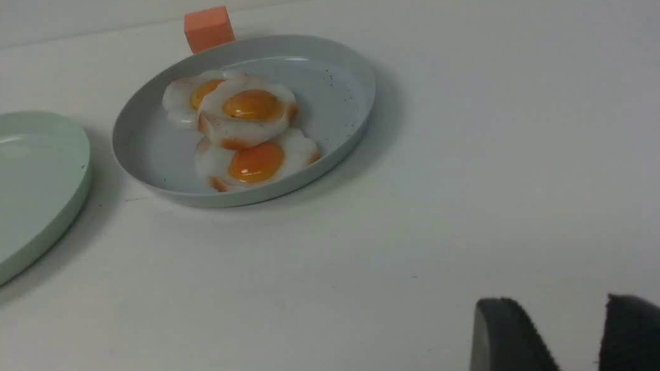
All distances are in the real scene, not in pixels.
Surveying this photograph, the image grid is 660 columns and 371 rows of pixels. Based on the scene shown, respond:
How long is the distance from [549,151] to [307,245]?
158 millimetres

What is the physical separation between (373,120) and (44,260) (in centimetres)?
22.9

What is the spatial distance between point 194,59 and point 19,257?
0.20 metres

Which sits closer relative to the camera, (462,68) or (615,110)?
(615,110)

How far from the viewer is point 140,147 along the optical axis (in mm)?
402

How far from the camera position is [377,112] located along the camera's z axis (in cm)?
40.4

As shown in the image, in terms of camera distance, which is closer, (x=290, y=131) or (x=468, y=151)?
(x=468, y=151)

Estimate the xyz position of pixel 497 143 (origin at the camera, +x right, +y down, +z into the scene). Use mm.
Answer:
(105, -27, 360)

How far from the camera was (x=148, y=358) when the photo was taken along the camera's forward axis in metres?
0.28

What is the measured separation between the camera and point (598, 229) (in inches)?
11.72

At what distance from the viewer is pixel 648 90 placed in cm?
37.4

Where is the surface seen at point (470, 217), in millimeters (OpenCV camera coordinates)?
(79, 18, 318)

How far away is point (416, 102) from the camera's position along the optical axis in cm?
40.7

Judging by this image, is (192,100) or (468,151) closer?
(468,151)

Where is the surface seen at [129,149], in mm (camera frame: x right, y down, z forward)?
(-139, -25, 397)

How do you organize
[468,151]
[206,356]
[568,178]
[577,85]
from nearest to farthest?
[206,356]
[568,178]
[468,151]
[577,85]

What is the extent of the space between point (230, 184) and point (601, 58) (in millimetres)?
274

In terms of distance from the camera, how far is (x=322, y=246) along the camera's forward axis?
321mm

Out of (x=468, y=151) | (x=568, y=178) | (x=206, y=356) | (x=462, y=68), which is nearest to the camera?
(x=206, y=356)

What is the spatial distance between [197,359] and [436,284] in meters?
0.12

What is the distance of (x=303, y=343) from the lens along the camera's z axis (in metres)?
0.28

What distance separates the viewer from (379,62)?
454 millimetres

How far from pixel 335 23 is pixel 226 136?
19.2 cm
